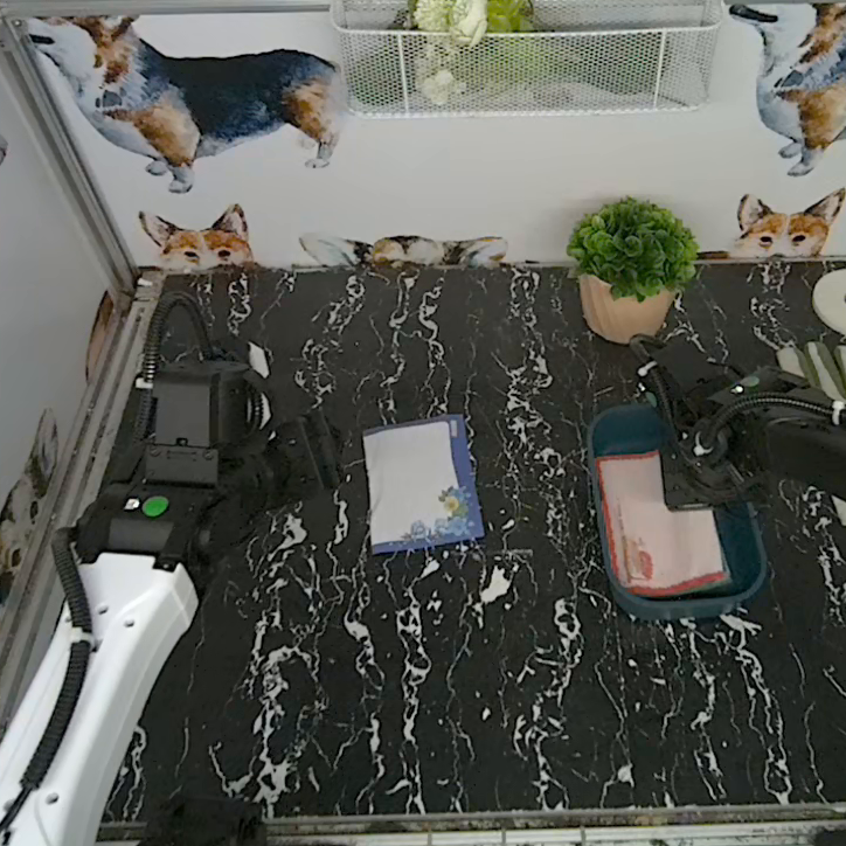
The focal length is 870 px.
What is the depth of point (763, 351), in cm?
114.2
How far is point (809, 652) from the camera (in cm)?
88.9
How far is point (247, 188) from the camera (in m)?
1.17
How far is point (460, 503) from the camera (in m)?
1.00
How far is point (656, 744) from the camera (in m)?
0.83
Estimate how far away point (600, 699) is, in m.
0.86
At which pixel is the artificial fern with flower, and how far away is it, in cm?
(456, 2), 83.2 cm
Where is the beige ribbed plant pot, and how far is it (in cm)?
(628, 320), 110.7 cm
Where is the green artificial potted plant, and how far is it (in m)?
(629, 258), 1.013 m
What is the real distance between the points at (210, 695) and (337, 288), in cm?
56.0
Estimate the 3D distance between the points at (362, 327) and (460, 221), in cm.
20.5
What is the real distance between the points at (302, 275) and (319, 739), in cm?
63.8
